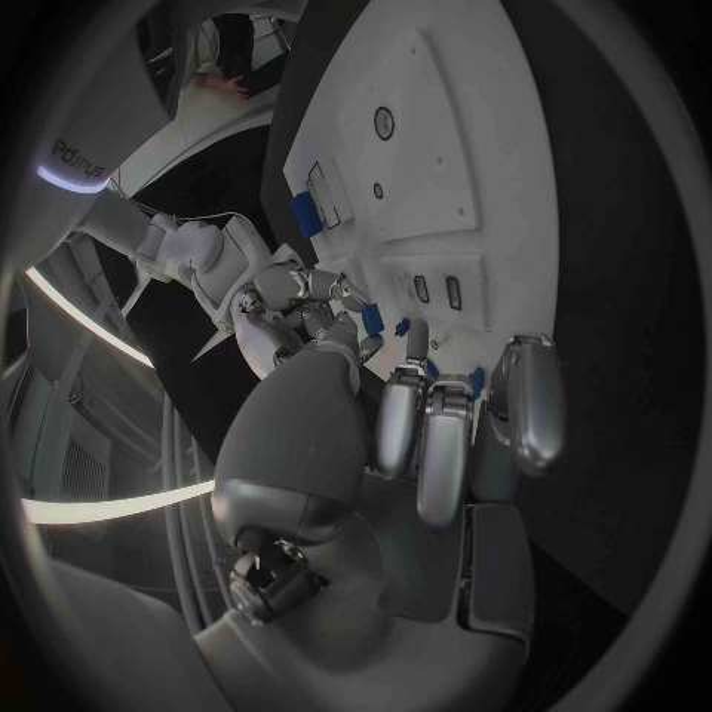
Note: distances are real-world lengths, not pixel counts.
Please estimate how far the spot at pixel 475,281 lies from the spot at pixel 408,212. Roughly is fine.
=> 0.07 m
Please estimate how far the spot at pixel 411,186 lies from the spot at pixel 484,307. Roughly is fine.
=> 0.09 m
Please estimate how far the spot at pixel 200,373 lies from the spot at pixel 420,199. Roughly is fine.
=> 1.58 m
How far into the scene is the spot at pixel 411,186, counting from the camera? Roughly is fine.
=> 0.12 m
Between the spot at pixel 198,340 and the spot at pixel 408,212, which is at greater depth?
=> the spot at pixel 198,340
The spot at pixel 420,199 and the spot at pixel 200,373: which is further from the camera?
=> the spot at pixel 200,373
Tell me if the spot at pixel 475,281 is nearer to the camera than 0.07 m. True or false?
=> false
